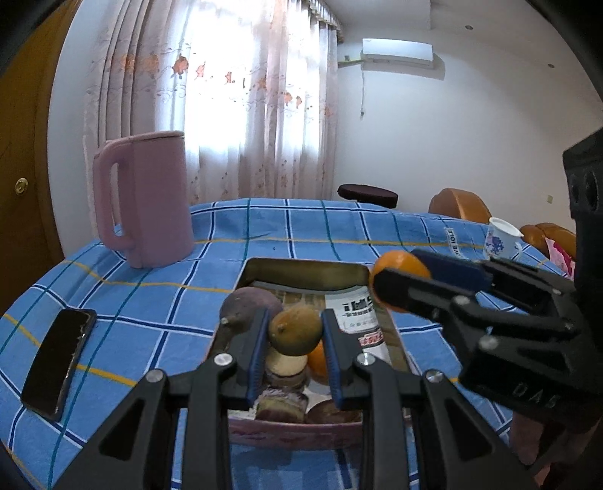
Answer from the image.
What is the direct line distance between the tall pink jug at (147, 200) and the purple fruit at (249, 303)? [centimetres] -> 25.9 cm.
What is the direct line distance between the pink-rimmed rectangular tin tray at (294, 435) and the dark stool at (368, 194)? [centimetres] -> 210.5 cm.
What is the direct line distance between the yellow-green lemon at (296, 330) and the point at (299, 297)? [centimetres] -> 18.1 cm.
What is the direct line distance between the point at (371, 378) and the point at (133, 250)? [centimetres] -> 37.2 cm.
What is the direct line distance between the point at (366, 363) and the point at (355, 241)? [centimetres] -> 38.3 cm.
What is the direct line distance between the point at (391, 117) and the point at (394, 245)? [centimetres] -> 238.8 cm.
